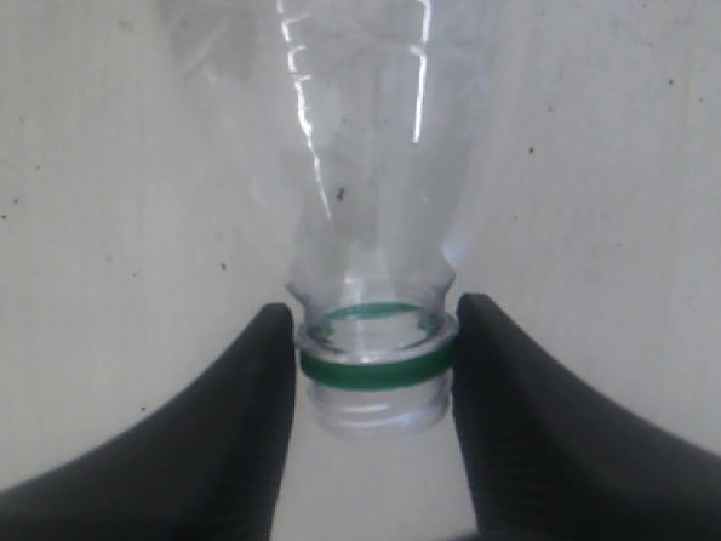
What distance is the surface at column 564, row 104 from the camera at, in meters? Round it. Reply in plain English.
The distance from the camera to the surface at column 564, row 104 is 0.12 meters.
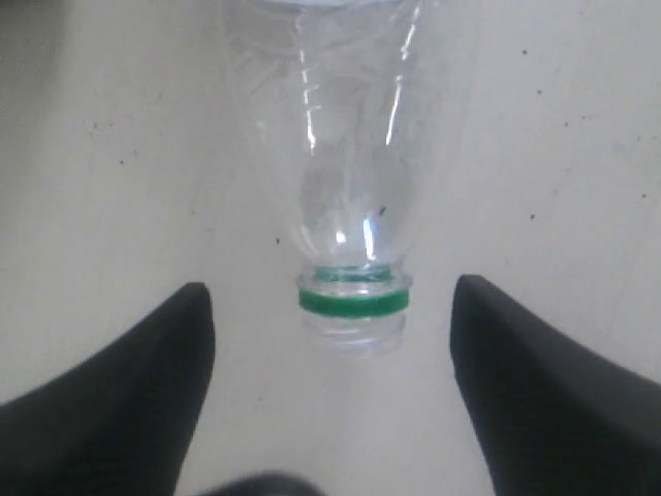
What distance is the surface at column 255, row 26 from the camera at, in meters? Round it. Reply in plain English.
The distance from the camera to the surface at column 255, row 26 is 0.16 meters.
